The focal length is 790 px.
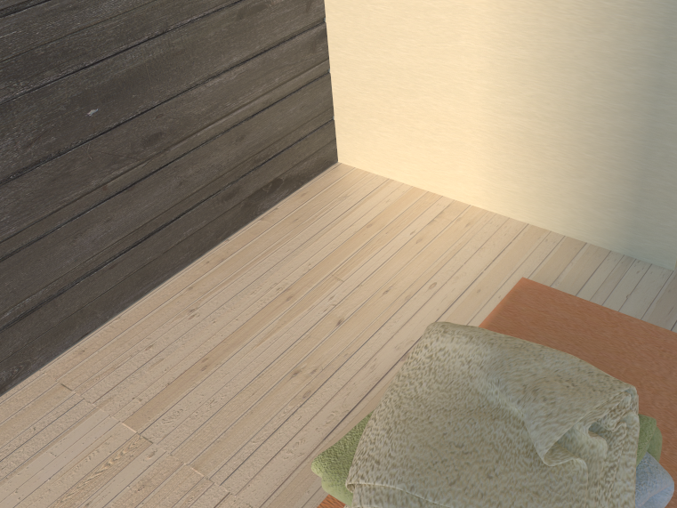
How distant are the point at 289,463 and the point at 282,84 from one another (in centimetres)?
89

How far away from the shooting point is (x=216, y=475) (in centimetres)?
127

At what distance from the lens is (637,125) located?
149 centimetres

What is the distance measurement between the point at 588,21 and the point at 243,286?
860 millimetres

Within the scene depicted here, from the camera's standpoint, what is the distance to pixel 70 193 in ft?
4.71

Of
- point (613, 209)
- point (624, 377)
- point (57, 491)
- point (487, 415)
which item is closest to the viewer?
point (487, 415)

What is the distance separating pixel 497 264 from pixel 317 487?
2.16ft

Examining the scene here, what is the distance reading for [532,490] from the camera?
101 centimetres

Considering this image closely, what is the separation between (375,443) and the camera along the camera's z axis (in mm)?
1101

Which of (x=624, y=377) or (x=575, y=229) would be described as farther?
(x=575, y=229)

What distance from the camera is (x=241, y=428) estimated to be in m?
1.35

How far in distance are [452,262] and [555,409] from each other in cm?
66

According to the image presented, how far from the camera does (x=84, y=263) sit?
1512 mm

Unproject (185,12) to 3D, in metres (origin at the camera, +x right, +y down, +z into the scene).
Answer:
(-0.29, -0.46, 1.51)

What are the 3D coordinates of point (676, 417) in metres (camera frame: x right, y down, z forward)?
(0.56, 0.27, 1.29)

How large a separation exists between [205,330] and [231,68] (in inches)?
21.5

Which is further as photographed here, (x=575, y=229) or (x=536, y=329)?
(x=575, y=229)

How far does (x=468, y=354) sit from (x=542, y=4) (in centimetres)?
71

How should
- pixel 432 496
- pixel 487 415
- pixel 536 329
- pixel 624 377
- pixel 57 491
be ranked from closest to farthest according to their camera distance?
pixel 432 496, pixel 487 415, pixel 57 491, pixel 624 377, pixel 536 329

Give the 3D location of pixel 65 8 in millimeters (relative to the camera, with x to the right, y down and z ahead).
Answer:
(-446, -402, 1311)

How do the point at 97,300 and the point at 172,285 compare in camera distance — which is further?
the point at 172,285

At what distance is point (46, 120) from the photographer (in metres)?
1.35

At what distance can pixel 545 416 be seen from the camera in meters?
1.04
